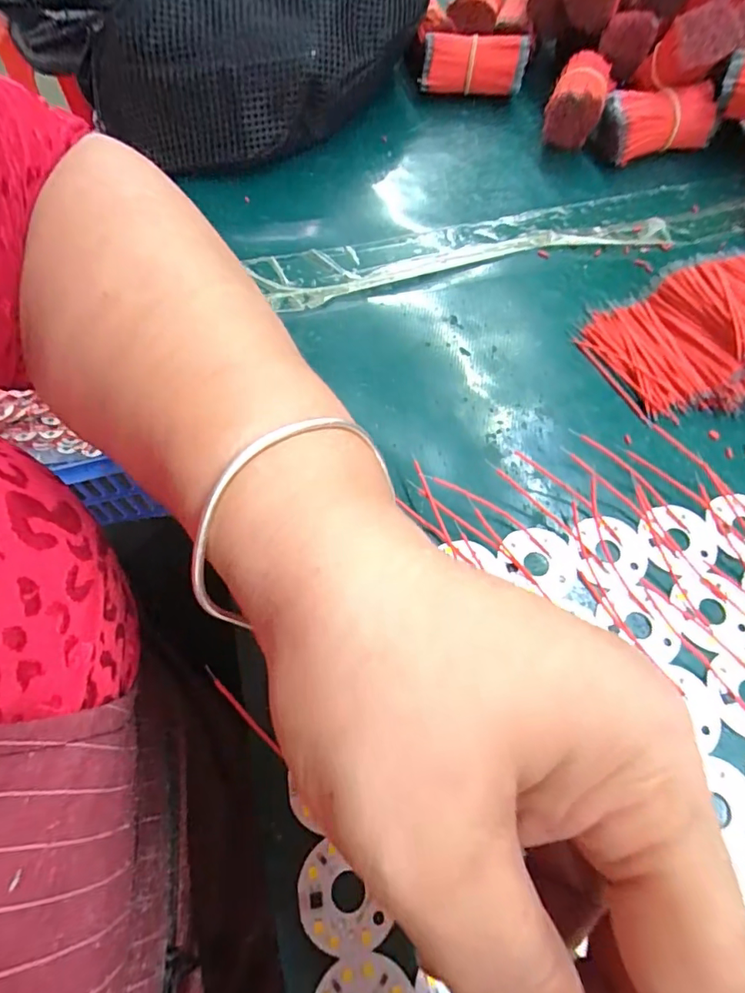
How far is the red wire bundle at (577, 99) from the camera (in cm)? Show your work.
Endpoints: (599, 54), (556, 149)
Actual size ≈ 7.0 cm
Apparent size = √((599 - 556)² + (149 - 54)²) = 104 px
Focal length ≈ 500 px
Distance from the camera = focal length × actual size / apparent size = 500 × 7.0 / 104 = 33.7 cm
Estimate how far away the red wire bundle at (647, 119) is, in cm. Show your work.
Endpoints: (592, 134), (718, 122)
Actual size ≈ 8.3 cm
Apparent size = √((718 - 592)² + (134 - 122)²) = 127 px
Distance from the camera = focal length × actual size / apparent size = 500 × 8.3 / 127 = 32.7 cm
